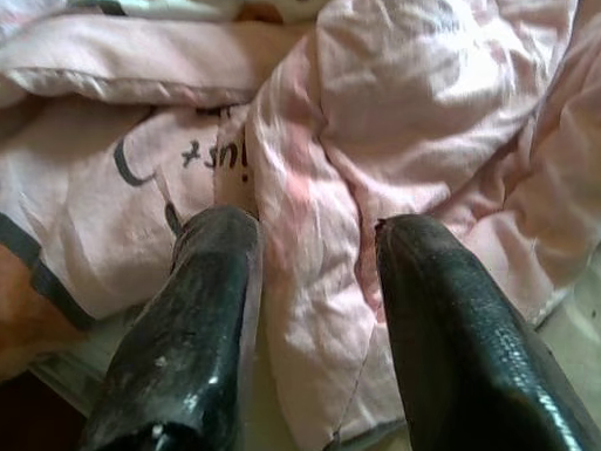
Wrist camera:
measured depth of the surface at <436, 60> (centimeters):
20.7
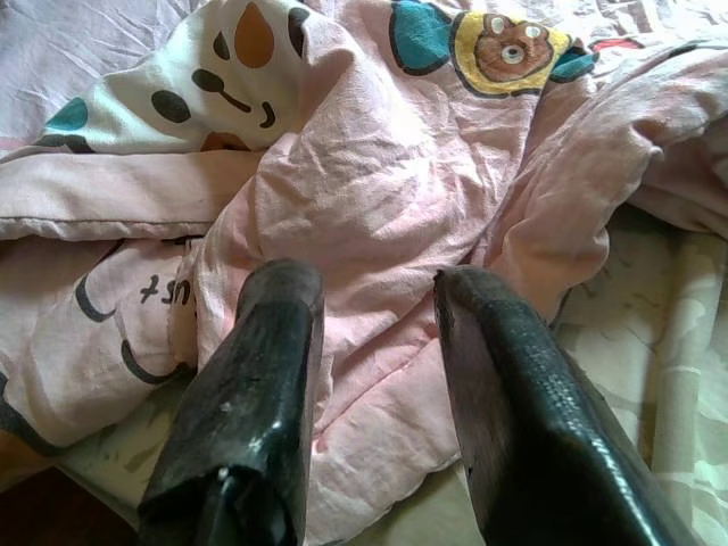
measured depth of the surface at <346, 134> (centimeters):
20.9
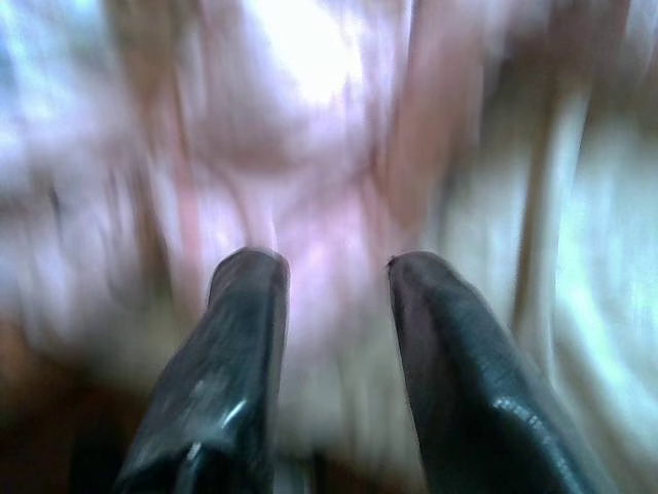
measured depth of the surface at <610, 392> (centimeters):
25.3
